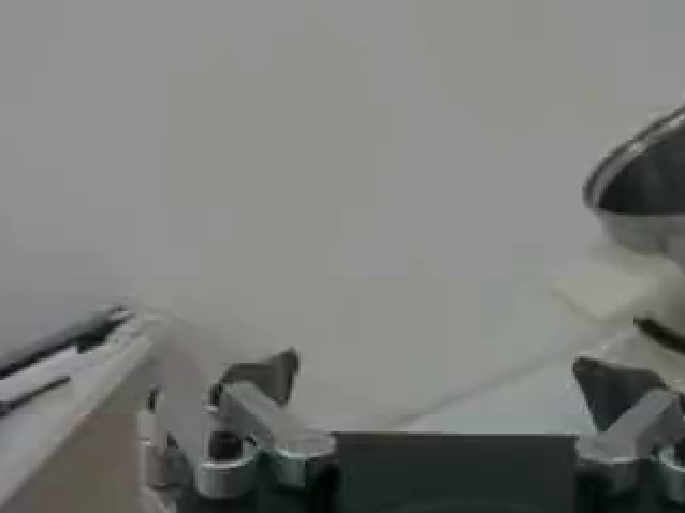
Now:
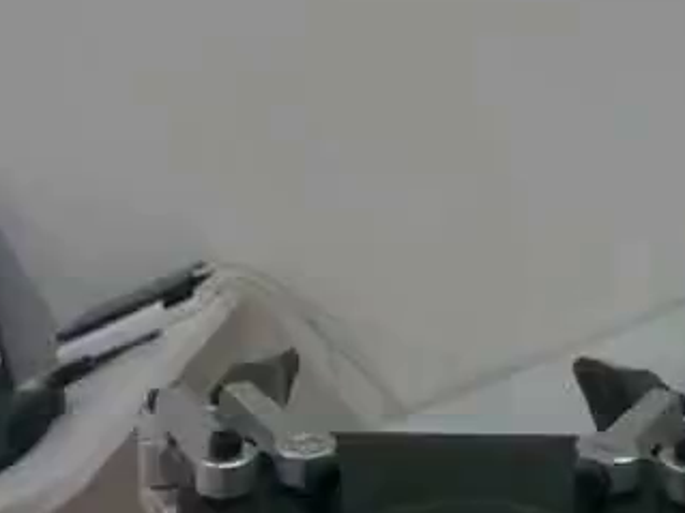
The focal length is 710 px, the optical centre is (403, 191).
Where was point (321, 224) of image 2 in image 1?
[238, 269]
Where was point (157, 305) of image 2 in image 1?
[72, 350]
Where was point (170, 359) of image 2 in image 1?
[78, 405]
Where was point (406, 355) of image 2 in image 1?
[322, 397]
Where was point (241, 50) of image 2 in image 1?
[160, 100]
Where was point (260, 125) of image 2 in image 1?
[179, 173]
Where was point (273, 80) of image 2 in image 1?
[191, 130]
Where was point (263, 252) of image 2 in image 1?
[181, 296]
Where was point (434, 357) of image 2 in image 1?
[349, 399]
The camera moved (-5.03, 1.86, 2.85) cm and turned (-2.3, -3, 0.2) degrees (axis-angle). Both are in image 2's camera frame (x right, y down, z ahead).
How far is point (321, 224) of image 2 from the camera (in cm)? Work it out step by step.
In image 1: (238, 269)
Lens distortion: small
With the camera's turn undone = (238, 269) rotated by (2.3, 3, -0.2) degrees = (277, 240)
Disparity in x = 277 - 321 = -44 px
Pixels from centre = 277 - 403 = -126 px
Depth = (focal length * move right - pixels from centre * move ahead) / disparity = (710 * (-5.03) - (-126) * 2.85) / (-44) = (-3571.3 - (-359.1)) / (-44) = -3212.2 / (-44) = 73.0 cm
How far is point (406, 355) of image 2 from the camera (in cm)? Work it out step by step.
In image 1: (322, 397)
Lens distortion: small
With the camera's turn undone = (322, 397) rotated by (2.3, 3, -0.2) degrees = (361, 366)
Disparity in x = 361 - 406 = -45 px
Pixels from centre = 361 - 403 = -42 px
Depth = (focal length * move right - pixels from centre * move ahead) / disparity = (710 * (-5.03) - (-42) * 2.85) / (-45) = (-3571.3 - (-119.7)) / (-45) = -3451.6 / (-45) = 76.7 cm
